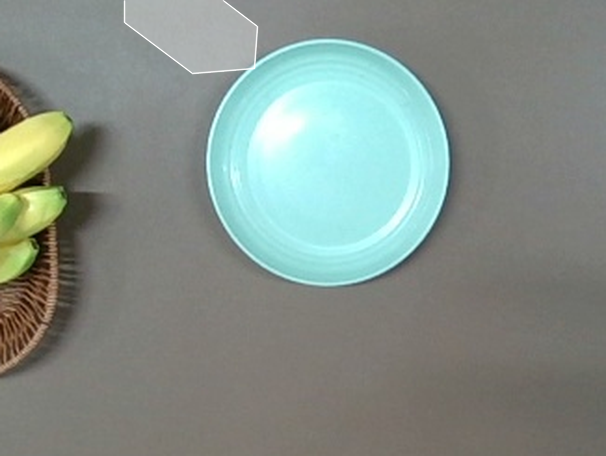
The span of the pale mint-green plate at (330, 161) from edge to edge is 199mm.
